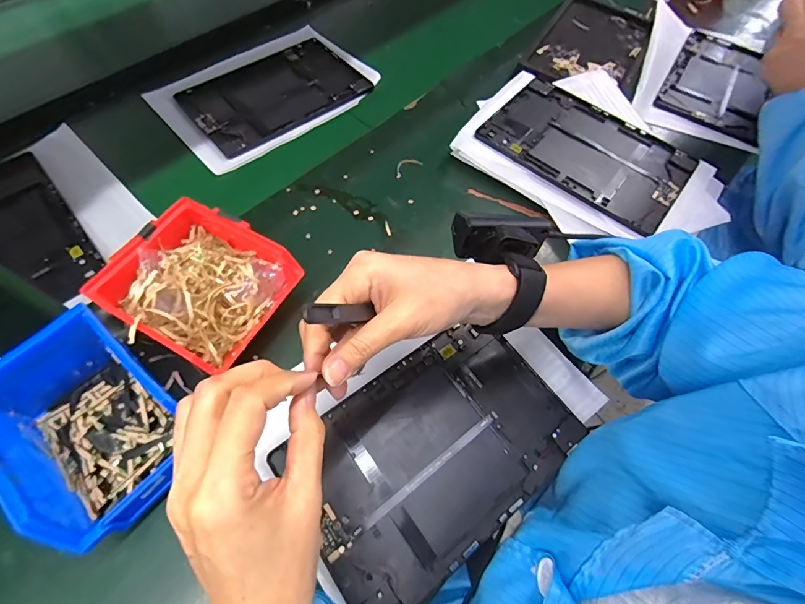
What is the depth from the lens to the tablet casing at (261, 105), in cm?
56.4
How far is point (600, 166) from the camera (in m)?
0.489
